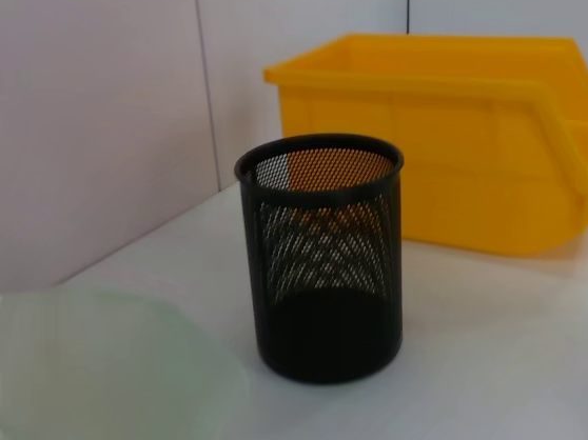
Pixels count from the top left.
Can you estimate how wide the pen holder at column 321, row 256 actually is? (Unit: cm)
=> About 7.6 centimeters.
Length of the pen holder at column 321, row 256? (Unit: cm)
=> About 12.9 centimeters.
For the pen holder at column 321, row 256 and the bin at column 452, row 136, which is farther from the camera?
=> The bin.
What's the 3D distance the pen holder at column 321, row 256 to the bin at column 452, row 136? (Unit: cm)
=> About 14.5 centimeters.
